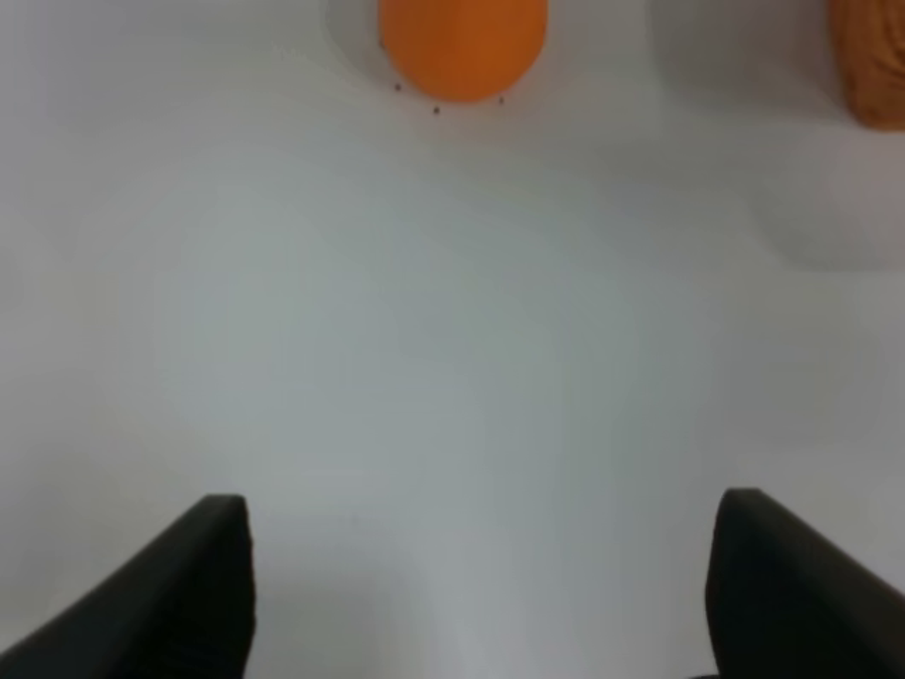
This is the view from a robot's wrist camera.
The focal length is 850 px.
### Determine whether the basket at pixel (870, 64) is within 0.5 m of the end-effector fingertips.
yes

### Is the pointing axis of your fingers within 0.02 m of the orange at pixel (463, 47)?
no

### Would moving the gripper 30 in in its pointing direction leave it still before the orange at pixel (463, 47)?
no

